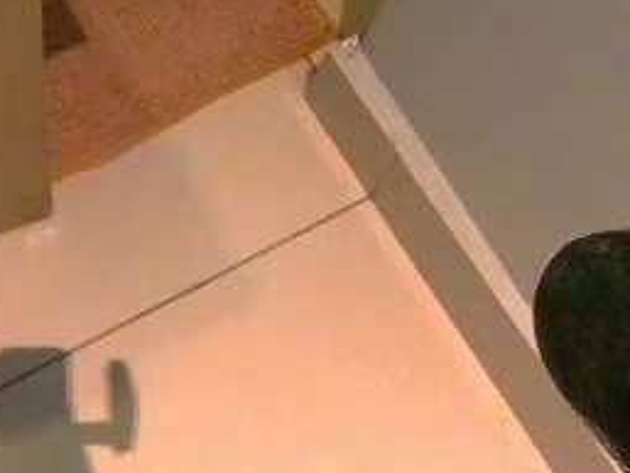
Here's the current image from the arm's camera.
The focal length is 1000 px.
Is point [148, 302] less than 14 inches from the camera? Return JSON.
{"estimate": false}

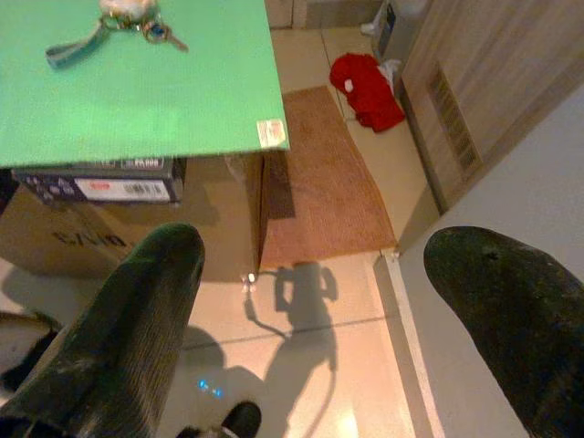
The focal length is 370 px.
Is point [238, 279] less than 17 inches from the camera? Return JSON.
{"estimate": false}

